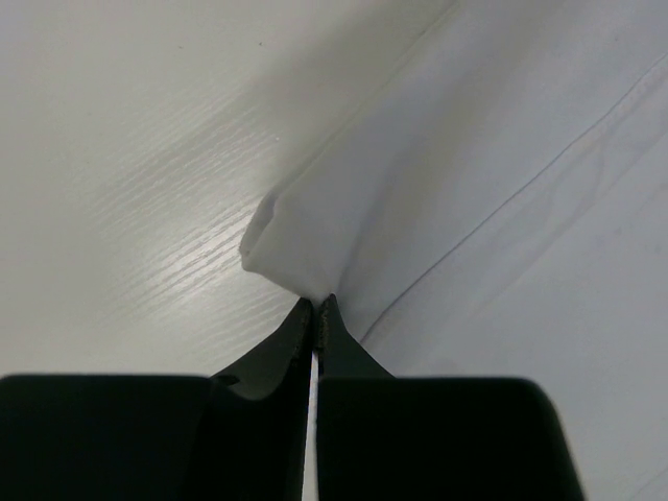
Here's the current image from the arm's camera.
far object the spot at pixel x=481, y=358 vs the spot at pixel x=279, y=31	the spot at pixel x=481, y=358
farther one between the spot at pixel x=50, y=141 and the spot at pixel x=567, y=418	the spot at pixel x=567, y=418
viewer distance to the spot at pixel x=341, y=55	196mm
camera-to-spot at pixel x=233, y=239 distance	215mm
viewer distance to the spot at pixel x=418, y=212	199mm
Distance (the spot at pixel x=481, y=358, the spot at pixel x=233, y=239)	152mm
